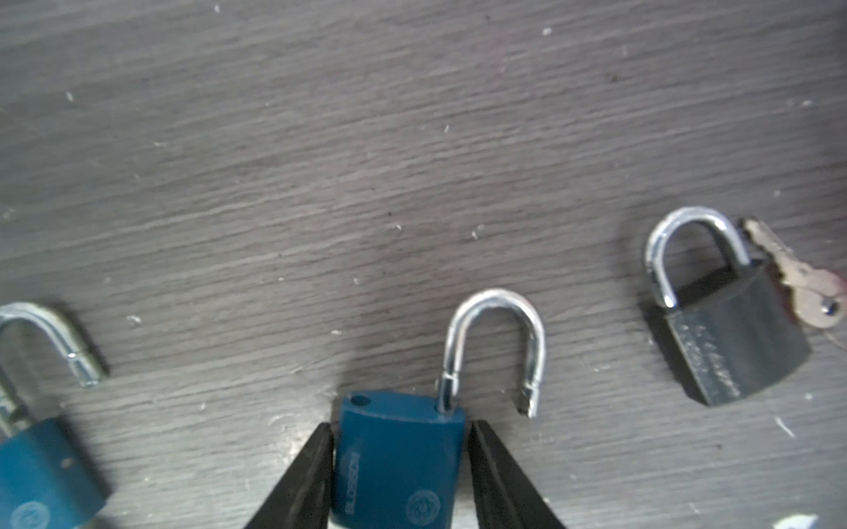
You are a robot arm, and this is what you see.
### To aim at the black padlock near <733, 348>, where should the TCP go, across and up or down?
[a] right 91 millimeters; down 33 millimeters
[b] left 91 millimeters; down 33 millimeters
[c] left 91 millimeters; up 33 millimeters
[d] right 91 millimeters; up 33 millimeters
[d]

### From the wrist camera view, how far is the blue padlock near <396, 462> from the fingertips?
[a] 128 millimeters
[b] 27 millimeters
[c] 59 millimeters
[d] 12 millimeters
[d]

